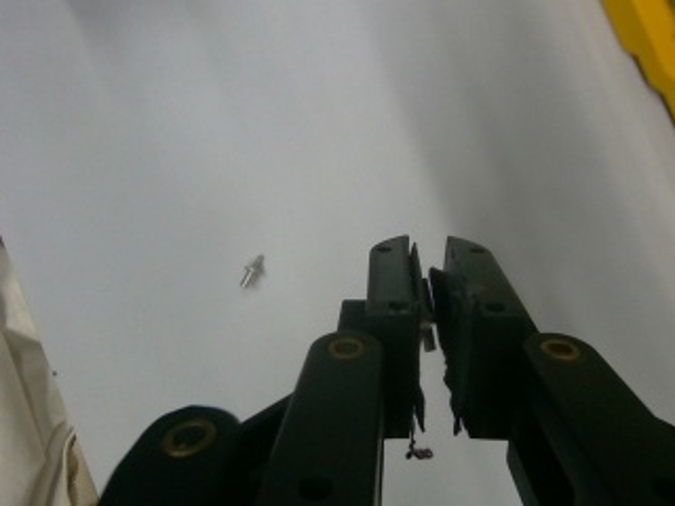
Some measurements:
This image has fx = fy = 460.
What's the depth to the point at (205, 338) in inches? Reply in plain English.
Approximately 10.0 inches.
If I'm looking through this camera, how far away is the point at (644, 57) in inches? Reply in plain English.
It's about 8.7 inches away.
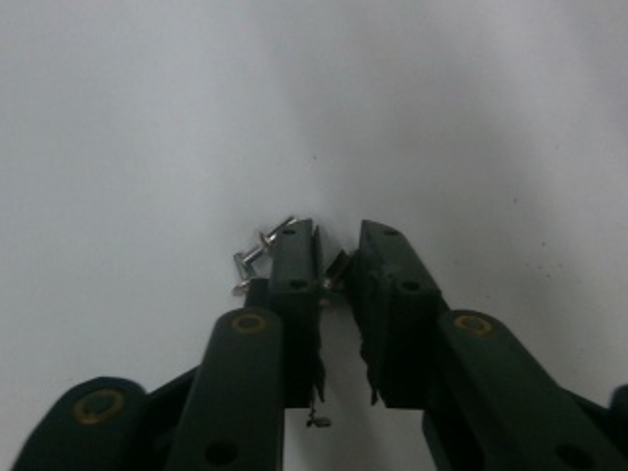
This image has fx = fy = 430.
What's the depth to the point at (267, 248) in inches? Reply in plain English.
Approximately 4.3 inches.
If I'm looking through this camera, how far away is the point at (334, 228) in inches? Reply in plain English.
It's about 4.5 inches away.
